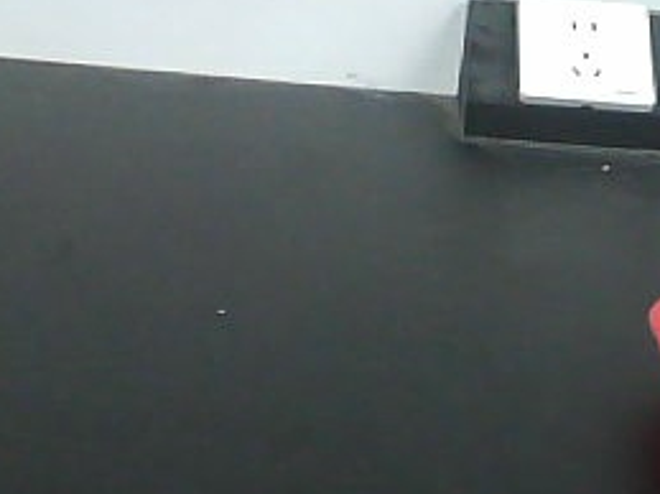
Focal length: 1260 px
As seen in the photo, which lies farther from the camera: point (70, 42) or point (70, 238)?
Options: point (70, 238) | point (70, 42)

point (70, 42)

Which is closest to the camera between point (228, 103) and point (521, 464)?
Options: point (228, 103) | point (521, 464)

point (521, 464)

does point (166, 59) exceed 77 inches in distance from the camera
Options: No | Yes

No

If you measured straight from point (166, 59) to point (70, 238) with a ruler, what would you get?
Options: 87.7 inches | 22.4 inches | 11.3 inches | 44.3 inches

11.3 inches

